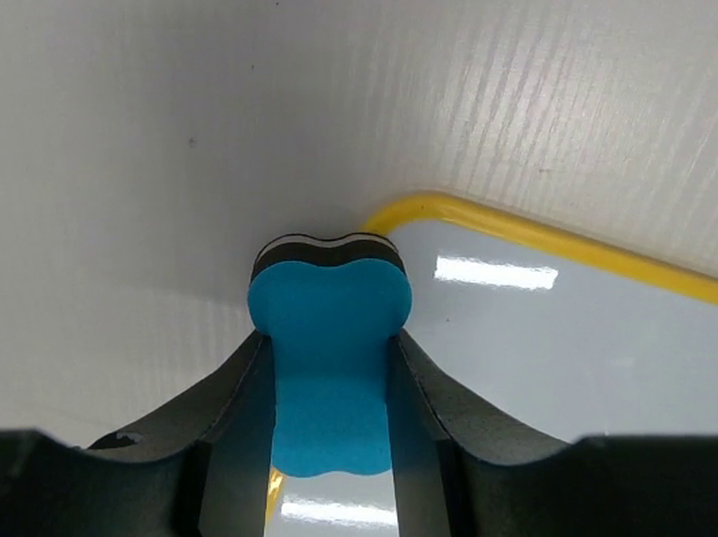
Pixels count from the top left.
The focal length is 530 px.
How far away does the eraser sit from the point where this was shot? Reply in plain English.
=> Roughly 0.136 meters from the viewpoint.
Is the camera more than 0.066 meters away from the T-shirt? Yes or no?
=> The camera can't see the T-shirt from here.
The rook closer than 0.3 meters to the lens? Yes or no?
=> I can't spot any rook.
